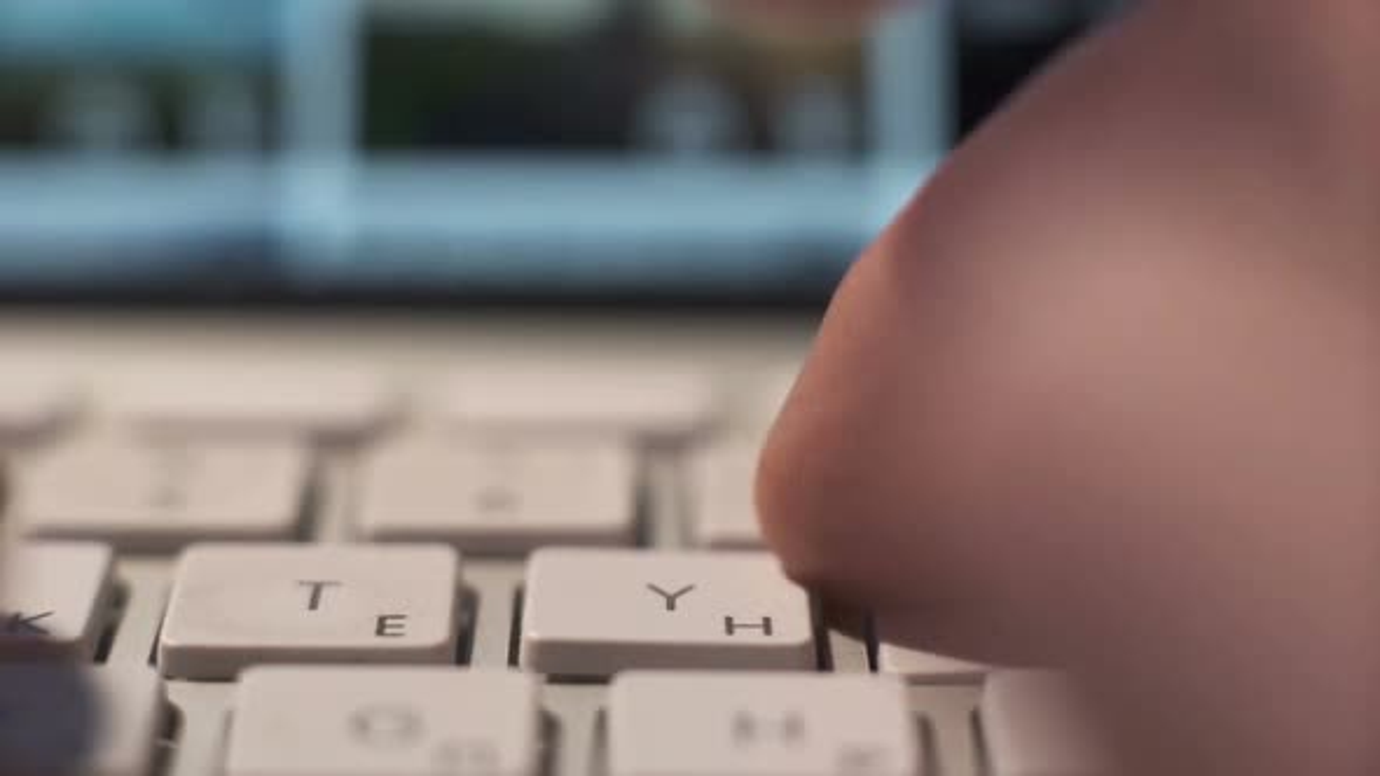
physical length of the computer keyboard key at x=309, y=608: 1.5cm
